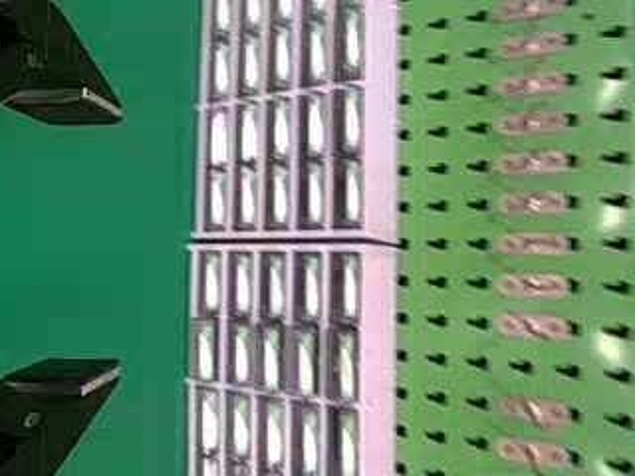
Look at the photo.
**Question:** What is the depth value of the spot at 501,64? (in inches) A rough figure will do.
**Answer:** 22 inches.

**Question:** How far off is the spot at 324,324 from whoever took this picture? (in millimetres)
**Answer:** 444 millimetres, roughly.

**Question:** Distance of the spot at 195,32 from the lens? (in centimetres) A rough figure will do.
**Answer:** I'd estimate 54 centimetres.

